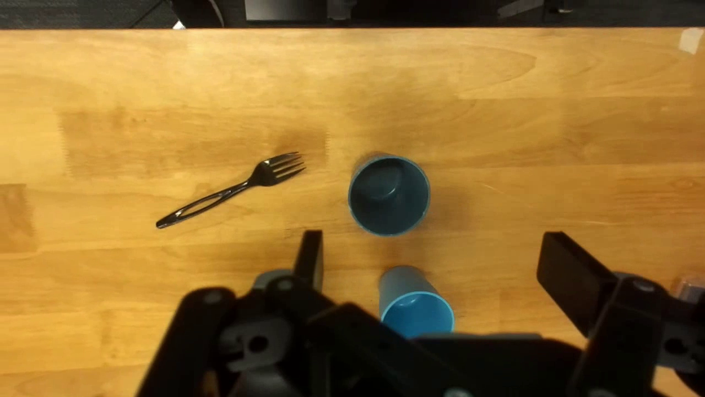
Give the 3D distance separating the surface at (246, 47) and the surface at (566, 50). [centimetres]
33.5 centimetres.
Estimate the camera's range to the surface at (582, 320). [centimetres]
13.1 centimetres.
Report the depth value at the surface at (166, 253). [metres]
0.457 metres.
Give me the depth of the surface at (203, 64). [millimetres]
405 millimetres.
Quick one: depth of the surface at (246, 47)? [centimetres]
40.4 centimetres.
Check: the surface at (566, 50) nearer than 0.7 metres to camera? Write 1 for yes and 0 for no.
1
